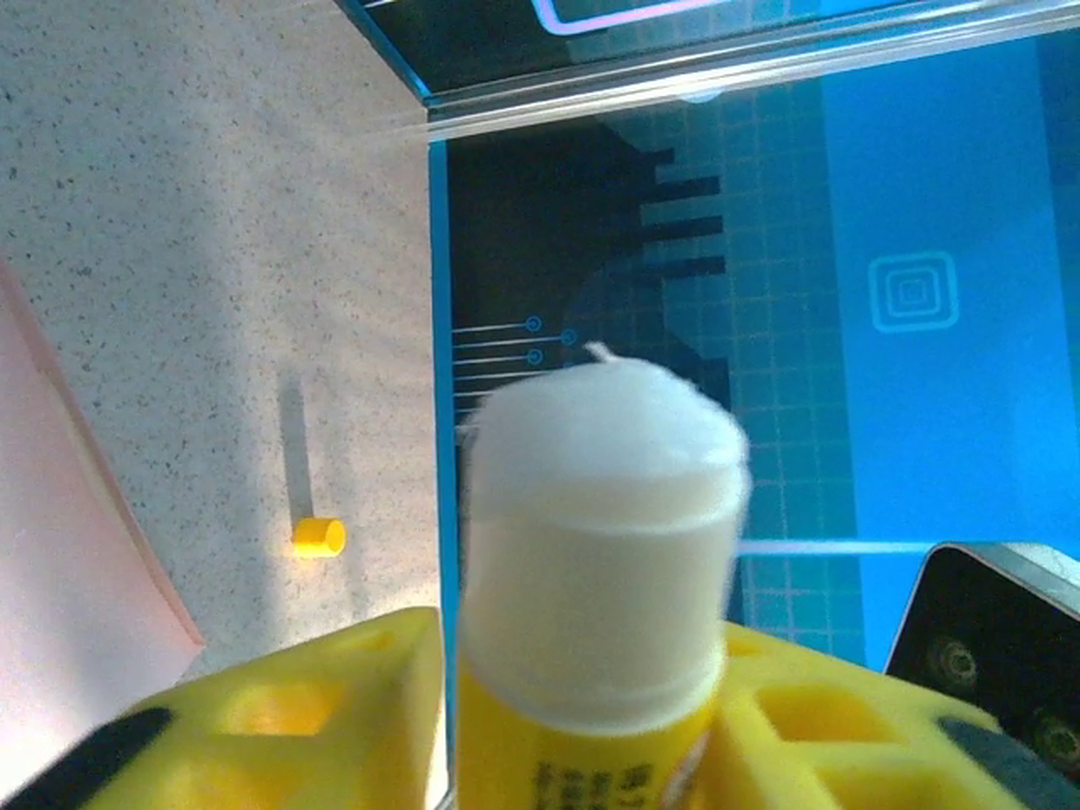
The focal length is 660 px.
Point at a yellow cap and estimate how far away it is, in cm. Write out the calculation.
Position in the image: (316, 535)
Opposite edges: (294, 537), (345, 537)
Span in the image = 345 − 294 = 51 px
Real span ≈ 3.3 cm
Distance from the camera = focal length × real span / span in the image = 660 × 3.3 / 51 = 42.7 cm
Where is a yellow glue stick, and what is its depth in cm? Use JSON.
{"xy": [610, 480], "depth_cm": 5.4}
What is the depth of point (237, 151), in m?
0.408
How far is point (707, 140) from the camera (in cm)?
70.0
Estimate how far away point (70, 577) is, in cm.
28.4
